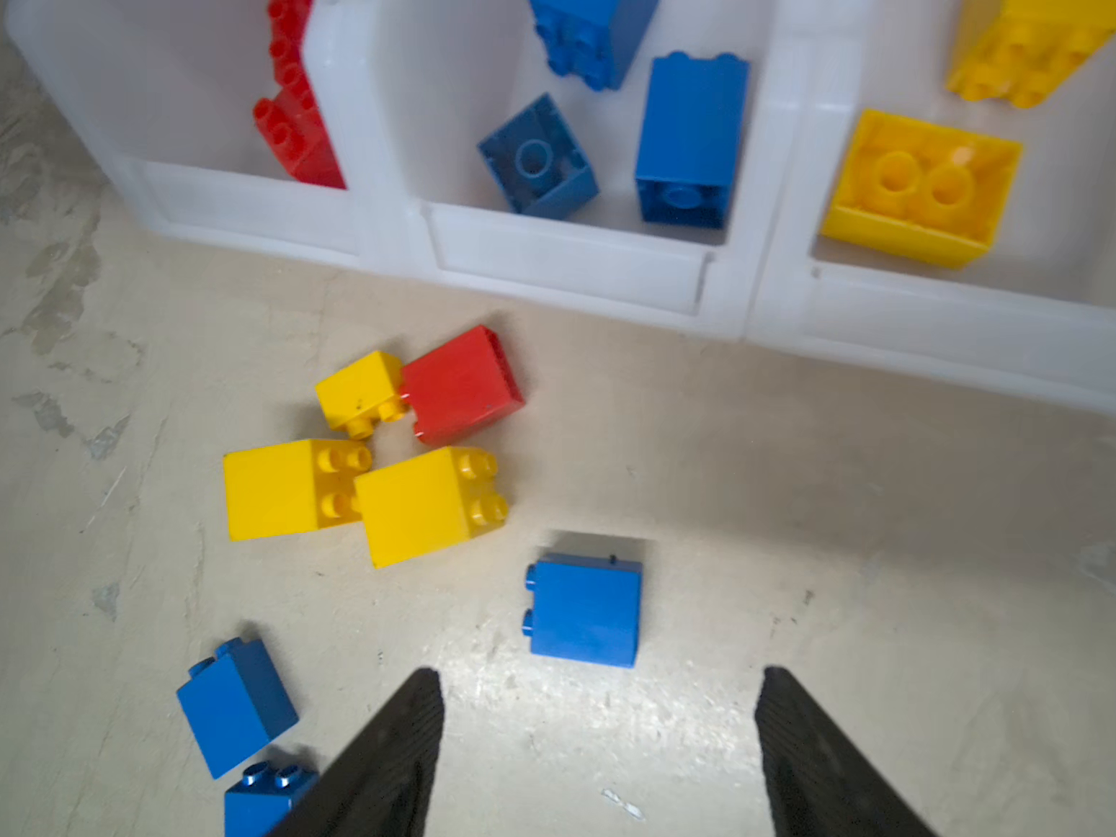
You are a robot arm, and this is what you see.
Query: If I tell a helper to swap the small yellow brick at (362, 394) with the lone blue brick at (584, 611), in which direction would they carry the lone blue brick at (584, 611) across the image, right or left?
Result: Left
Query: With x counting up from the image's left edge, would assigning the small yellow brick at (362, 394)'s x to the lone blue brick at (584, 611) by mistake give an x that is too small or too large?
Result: Too small
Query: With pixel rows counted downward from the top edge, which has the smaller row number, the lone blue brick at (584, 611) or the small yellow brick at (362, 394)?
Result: The small yellow brick
